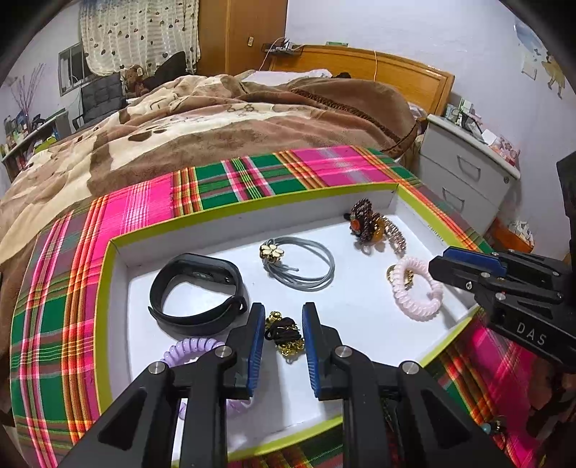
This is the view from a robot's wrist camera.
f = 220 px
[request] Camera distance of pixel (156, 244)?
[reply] 15.0 cm
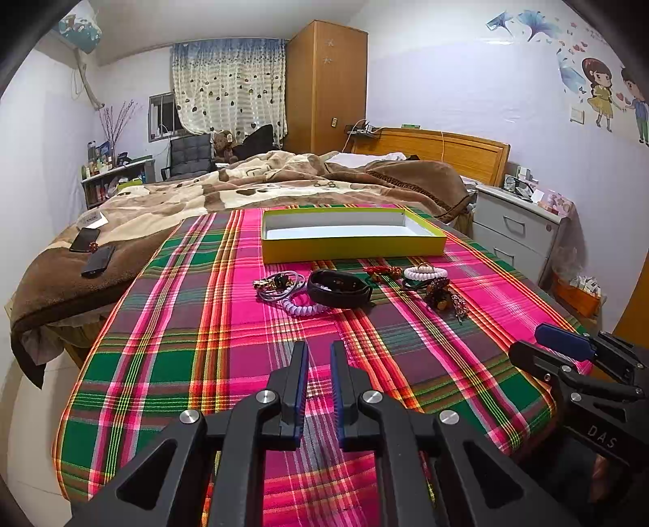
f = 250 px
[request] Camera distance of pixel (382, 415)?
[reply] 6.8 cm
